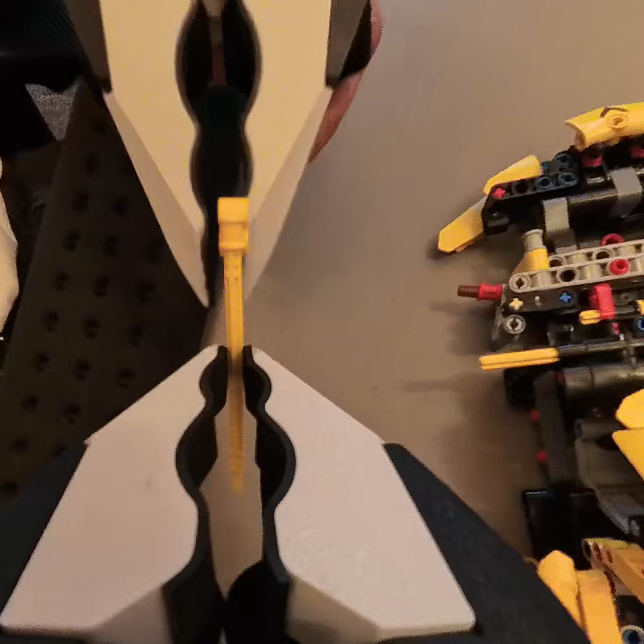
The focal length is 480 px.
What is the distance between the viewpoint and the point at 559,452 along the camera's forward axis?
0.641 feet

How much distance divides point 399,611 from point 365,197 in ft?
0.69

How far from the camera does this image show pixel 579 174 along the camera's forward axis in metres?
0.22

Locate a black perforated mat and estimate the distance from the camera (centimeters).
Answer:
[90,262], 23.2 centimeters

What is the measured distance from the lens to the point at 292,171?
0.15m

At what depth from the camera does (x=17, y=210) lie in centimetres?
33.0

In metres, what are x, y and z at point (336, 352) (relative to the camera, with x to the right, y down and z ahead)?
(0.006, 0.016, 0.228)

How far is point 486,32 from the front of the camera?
0.27 meters

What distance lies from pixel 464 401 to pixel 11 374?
0.21 metres

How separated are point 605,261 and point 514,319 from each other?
1.42 inches

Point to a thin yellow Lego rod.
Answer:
(235, 387)

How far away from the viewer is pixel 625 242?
0.21 metres

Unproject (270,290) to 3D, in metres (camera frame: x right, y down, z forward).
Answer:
(-0.027, -0.013, 0.241)

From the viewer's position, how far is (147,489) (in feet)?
0.25

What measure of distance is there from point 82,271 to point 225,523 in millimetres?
142

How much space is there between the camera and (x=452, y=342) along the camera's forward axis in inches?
8.82
